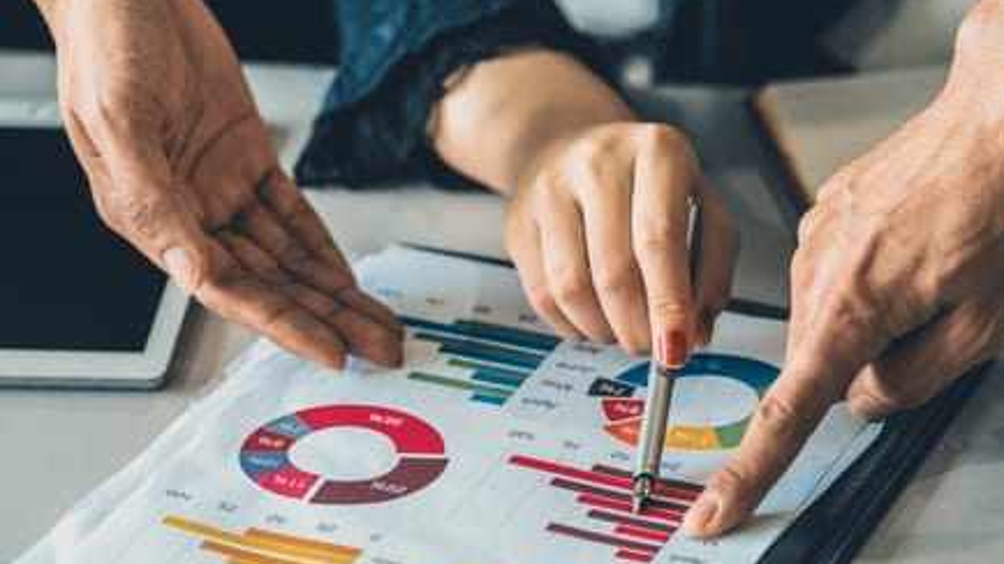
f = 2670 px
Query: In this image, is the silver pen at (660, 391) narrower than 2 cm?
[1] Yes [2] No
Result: 1
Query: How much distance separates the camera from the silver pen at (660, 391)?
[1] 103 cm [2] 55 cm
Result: 1
